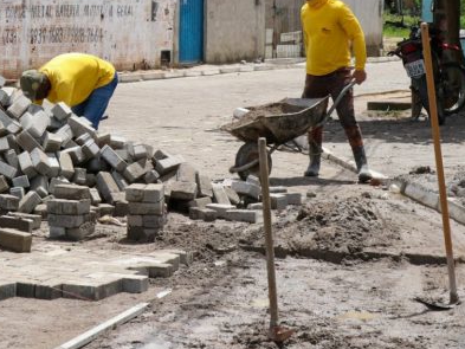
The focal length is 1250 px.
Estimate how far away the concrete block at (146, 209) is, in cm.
875.0
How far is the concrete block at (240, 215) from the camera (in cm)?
940.6
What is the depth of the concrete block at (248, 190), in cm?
983.6
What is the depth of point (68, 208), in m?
8.83
